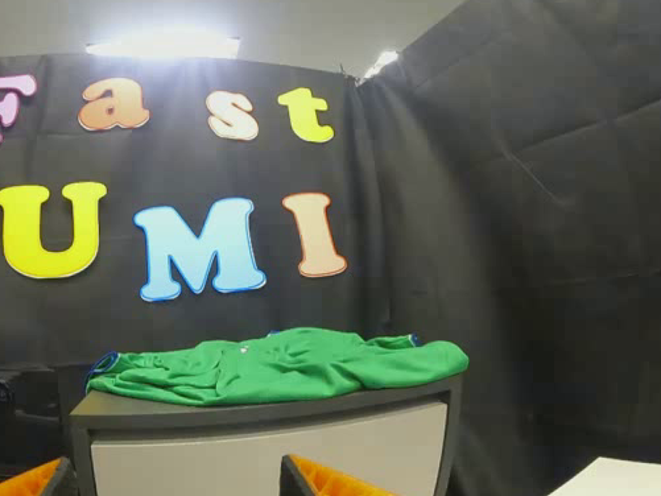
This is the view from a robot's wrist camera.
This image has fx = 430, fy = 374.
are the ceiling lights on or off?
On
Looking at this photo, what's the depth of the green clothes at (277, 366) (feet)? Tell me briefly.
It's about 1.5 feet away.
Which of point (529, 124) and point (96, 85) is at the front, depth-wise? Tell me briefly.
That's point (529, 124).
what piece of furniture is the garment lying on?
Cabinet
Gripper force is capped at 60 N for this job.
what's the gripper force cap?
The gripper force cap is 60 N.
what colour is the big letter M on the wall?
The letter M is light blue.
